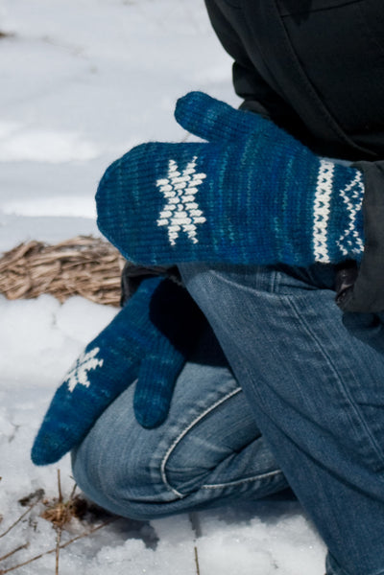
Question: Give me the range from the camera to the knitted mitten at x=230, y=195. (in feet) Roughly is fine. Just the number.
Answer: 3

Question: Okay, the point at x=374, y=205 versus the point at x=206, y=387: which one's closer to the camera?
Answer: point at x=374, y=205

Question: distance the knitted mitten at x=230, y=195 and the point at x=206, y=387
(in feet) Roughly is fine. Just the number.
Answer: 1

